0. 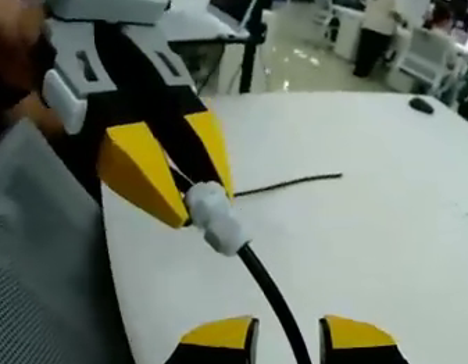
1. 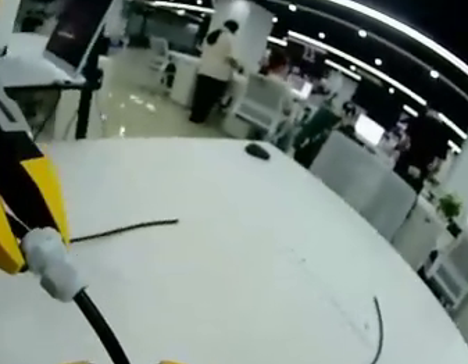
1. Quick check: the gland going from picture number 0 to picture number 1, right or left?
left
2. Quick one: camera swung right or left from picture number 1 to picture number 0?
left
